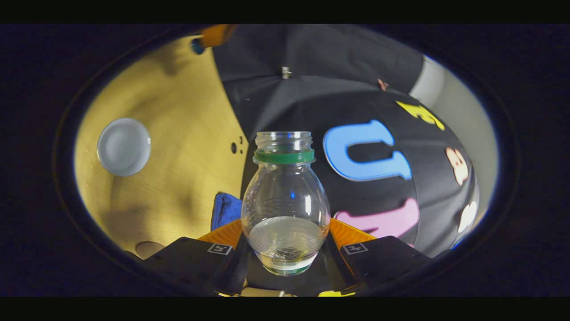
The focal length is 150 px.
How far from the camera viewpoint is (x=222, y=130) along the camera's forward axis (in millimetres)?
396

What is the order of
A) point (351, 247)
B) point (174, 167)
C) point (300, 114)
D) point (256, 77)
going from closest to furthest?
1. point (351, 247)
2. point (174, 167)
3. point (256, 77)
4. point (300, 114)

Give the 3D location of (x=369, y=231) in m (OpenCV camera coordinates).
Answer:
(0.277, 0.252, 0.361)

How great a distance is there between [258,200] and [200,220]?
0.256 meters

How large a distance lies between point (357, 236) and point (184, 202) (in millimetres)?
279

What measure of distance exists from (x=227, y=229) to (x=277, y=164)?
0.264 feet

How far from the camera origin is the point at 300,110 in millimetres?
698

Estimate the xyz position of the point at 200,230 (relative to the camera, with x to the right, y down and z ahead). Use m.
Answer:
(-0.185, 0.163, 0.234)

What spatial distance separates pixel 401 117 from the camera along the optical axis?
1.488 ft

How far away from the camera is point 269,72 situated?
1.627ft

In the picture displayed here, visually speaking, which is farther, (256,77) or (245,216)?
(256,77)

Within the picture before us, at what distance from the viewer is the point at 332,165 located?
508 millimetres

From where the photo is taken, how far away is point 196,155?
10.48 inches

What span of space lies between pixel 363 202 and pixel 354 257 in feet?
1.428

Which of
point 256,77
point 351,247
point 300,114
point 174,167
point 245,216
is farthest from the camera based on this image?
point 300,114

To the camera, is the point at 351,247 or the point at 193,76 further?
the point at 193,76

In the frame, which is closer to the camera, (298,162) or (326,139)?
(298,162)

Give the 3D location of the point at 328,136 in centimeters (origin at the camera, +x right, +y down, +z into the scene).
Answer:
(17.7, -12.9, 56.0)

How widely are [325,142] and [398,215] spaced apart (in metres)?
0.438

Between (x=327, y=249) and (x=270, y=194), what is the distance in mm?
65

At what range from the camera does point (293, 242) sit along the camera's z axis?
0.086 m

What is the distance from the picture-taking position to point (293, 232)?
8.6 cm

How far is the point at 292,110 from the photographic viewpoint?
0.713 meters
